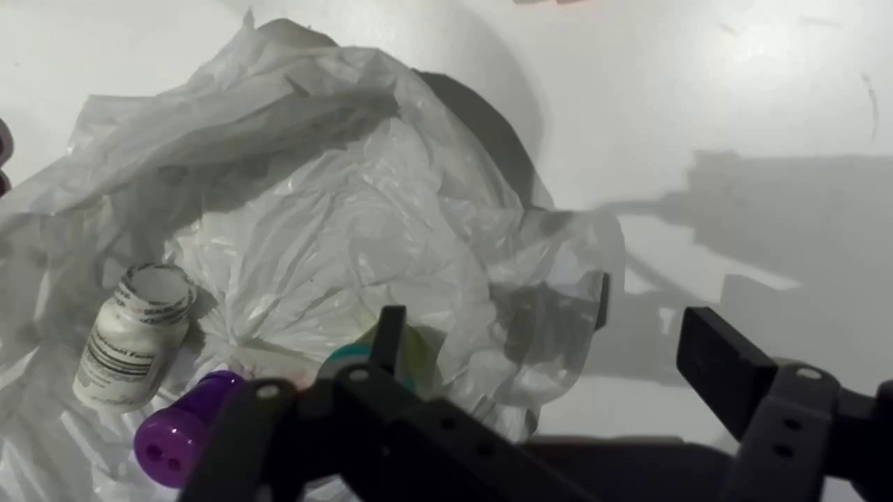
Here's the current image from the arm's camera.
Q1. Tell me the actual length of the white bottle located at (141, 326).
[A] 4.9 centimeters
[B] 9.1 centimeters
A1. [B]

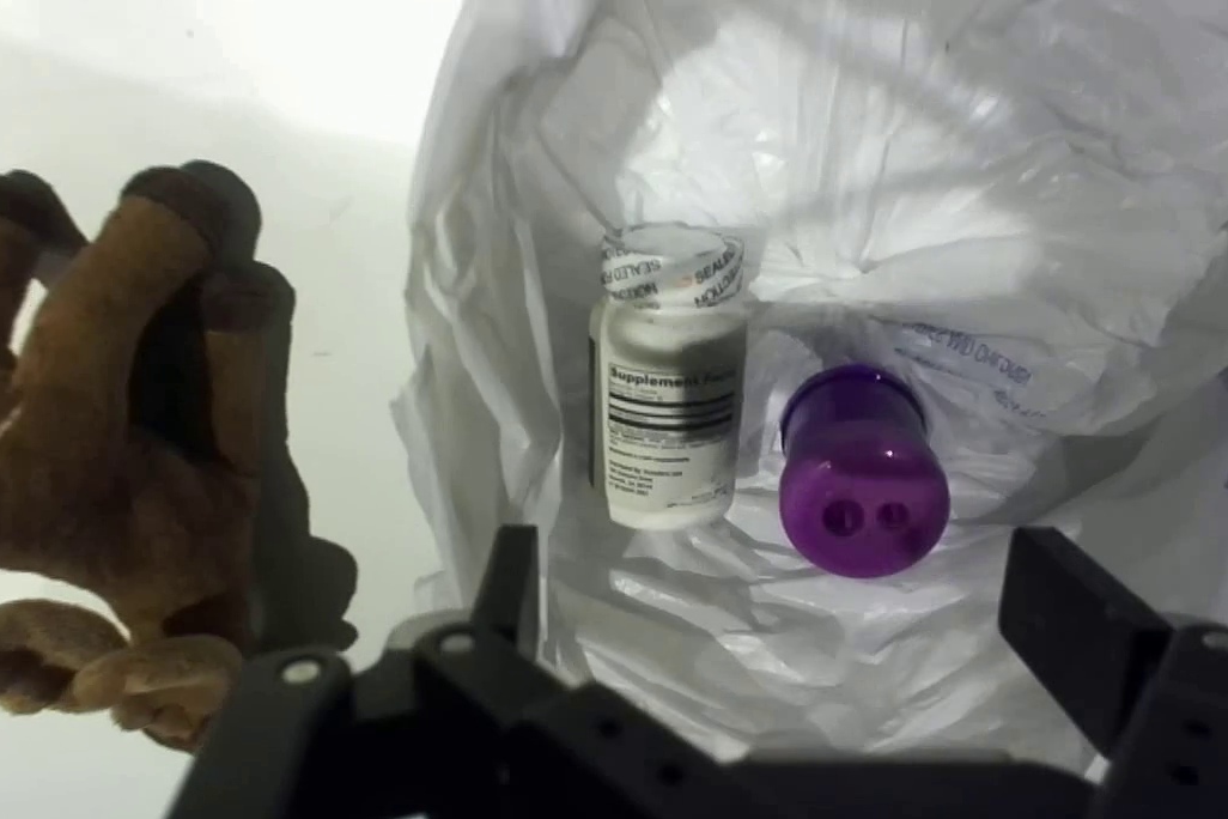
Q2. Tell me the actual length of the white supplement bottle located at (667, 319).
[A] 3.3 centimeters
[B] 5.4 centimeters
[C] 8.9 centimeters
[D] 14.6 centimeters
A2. [C]

